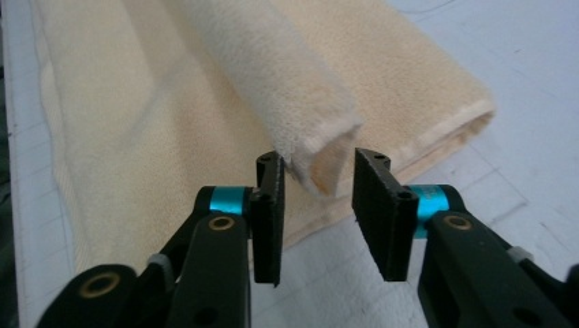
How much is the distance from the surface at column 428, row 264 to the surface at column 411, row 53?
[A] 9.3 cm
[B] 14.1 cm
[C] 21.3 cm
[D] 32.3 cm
B
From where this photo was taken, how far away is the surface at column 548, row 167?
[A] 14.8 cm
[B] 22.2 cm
A
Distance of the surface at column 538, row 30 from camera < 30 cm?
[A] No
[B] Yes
B
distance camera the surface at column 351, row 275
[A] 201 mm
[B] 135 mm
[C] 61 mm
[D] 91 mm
B
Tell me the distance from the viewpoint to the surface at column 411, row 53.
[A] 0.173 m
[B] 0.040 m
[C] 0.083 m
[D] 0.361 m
A
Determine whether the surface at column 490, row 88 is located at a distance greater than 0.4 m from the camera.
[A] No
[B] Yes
A
